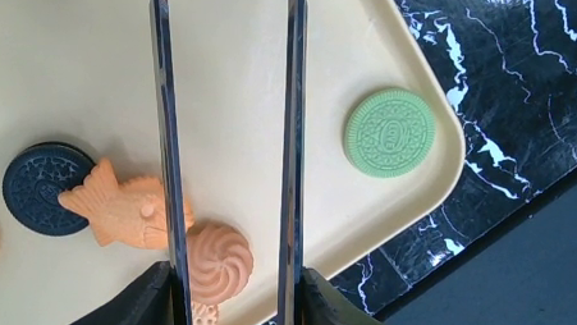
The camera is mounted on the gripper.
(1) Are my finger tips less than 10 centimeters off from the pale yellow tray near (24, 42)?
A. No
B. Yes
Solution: A
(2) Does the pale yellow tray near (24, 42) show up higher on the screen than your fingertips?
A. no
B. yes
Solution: B
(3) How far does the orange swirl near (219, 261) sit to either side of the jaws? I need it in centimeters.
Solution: 1.1 centimeters to the left
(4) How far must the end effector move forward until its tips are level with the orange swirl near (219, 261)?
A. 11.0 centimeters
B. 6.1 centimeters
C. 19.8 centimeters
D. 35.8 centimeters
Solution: B
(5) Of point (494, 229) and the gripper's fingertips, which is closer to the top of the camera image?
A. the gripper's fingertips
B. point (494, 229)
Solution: B
